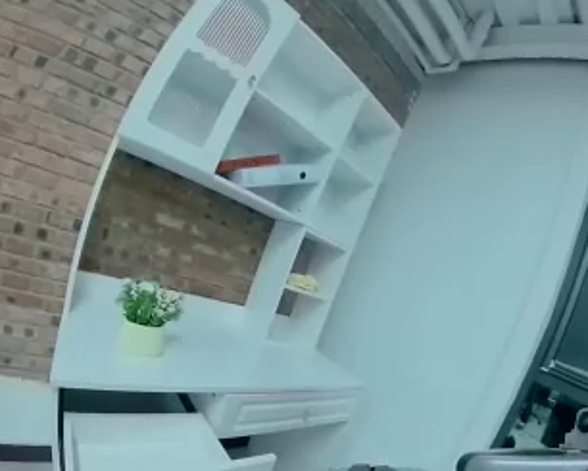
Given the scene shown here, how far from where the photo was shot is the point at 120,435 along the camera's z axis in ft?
1.879

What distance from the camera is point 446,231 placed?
1.315 m

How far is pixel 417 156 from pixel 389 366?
121.1 centimetres

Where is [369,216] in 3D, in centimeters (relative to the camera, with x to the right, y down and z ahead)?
(44.2, -12.5, 171.9)

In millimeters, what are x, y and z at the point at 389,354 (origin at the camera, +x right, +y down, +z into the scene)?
(451, 567, 1265)

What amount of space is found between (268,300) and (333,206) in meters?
0.577

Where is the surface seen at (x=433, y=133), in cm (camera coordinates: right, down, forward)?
(79.1, -64.9, 164.3)

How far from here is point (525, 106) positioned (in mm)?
1266

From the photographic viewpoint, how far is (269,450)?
1.300 m

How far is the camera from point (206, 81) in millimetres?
914

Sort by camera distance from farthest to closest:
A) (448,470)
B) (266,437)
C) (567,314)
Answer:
(266,437) > (567,314) > (448,470)

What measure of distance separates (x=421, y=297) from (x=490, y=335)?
0.381m

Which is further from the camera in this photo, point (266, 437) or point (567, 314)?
point (266, 437)

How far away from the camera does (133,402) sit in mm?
726

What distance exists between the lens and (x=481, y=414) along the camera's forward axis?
84.6 centimetres

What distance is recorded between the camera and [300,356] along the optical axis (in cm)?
112.4

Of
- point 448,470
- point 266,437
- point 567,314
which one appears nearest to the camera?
point 448,470

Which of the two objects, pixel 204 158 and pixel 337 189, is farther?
pixel 337 189

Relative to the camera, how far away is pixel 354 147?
1.554m

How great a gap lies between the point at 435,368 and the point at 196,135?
1278mm

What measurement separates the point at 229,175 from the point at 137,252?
1.555ft

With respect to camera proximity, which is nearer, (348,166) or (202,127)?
(202,127)

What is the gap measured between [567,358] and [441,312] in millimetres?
712
